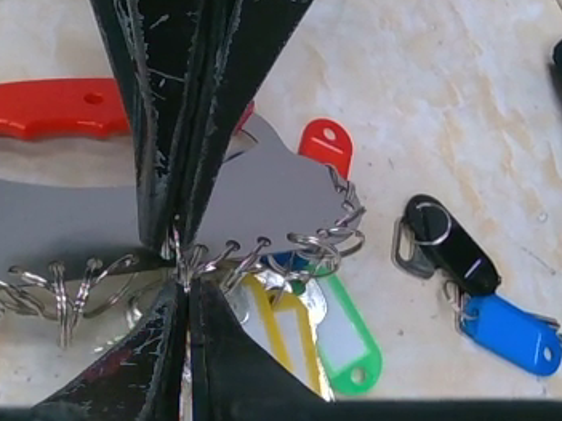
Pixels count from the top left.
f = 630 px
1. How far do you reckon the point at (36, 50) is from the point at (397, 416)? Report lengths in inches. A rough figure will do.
8 inches
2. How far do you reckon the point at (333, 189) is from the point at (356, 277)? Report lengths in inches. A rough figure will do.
2 inches
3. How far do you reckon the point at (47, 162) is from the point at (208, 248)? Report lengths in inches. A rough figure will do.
3 inches
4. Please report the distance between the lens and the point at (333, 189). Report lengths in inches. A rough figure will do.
8 inches
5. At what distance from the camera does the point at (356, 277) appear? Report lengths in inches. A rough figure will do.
10 inches
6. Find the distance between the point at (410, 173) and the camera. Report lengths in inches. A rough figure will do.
11 inches
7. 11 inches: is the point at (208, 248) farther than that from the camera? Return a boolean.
False
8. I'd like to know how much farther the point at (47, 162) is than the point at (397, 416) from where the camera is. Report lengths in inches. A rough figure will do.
7 inches
